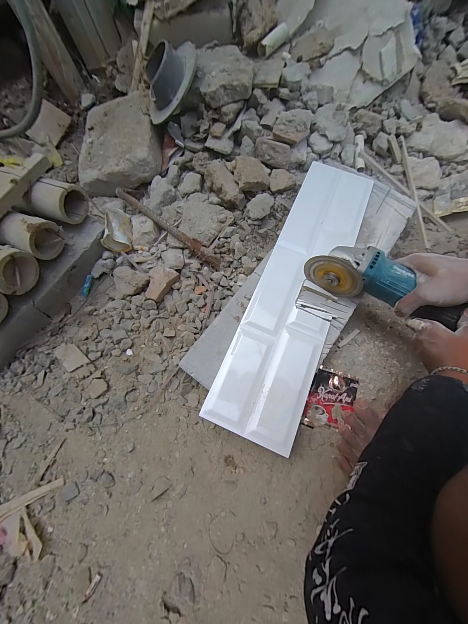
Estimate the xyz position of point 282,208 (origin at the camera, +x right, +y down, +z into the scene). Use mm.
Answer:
(116, -249, 568)

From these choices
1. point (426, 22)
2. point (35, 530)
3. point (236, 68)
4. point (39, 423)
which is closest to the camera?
point (35, 530)

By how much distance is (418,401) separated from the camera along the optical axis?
0.878ft

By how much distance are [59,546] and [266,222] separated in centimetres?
69.7

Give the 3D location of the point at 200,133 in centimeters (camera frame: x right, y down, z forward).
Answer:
(-8.0, -41.8, 55.6)

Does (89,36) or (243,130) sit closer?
(243,130)

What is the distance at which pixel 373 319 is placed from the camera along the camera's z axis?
1.728ft

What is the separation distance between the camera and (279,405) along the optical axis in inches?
14.80

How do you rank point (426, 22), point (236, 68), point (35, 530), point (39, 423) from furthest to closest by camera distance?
point (426, 22) > point (236, 68) > point (39, 423) > point (35, 530)

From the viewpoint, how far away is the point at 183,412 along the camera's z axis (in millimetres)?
445

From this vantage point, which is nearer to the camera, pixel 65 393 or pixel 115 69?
pixel 65 393

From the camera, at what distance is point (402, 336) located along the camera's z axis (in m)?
0.510

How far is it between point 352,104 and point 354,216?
13.51 inches

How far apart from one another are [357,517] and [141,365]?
41.7cm

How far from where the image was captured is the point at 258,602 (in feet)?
1.067

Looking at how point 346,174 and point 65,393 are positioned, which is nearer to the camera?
point 65,393

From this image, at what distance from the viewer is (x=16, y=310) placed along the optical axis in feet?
1.489

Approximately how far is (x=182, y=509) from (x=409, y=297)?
48.3 cm

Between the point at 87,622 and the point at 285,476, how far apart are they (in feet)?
1.067

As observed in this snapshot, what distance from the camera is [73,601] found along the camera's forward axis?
32.9cm

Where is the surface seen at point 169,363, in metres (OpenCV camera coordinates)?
(-0.130, 0.104, 0.478)

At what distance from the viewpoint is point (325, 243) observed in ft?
1.582

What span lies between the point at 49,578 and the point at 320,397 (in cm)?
50.8
